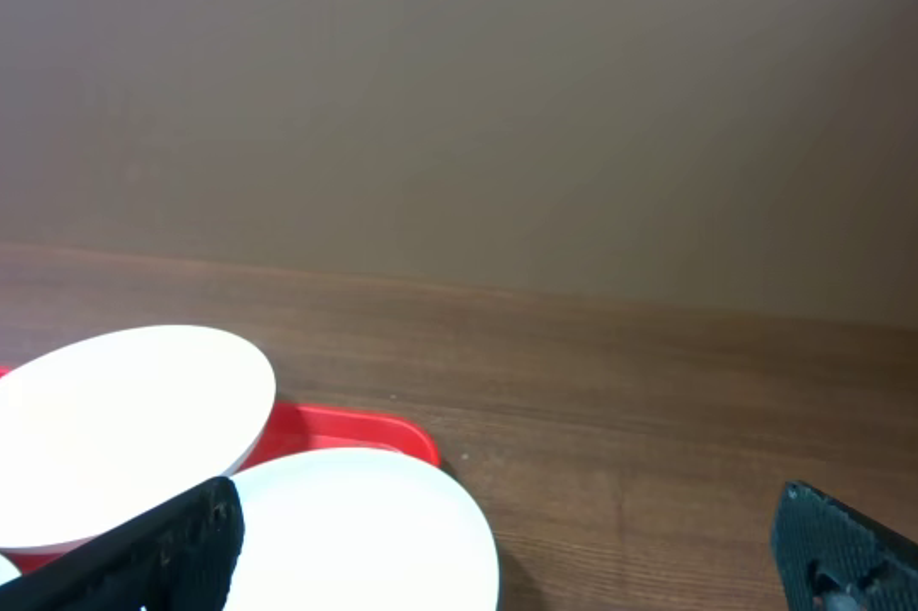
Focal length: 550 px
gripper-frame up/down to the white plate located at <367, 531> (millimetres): 164 down
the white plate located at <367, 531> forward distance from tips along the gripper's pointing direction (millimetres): 146
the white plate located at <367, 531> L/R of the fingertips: left
